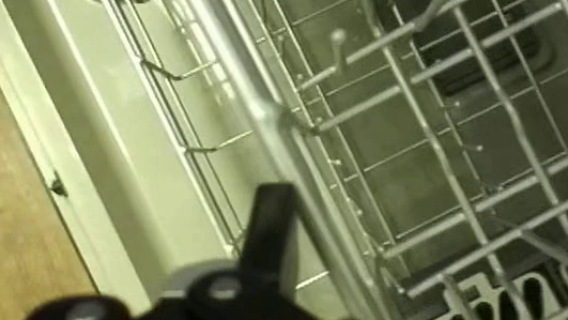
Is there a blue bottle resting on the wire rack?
No, there is no blue bottle on the rack.
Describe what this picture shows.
A tilted close-up view of what looks like an empty dishwasher with metal wire racks, with a black gripper at the bottom and a strip of wood-coloured surface at the left.
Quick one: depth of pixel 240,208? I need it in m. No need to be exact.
0.66 m
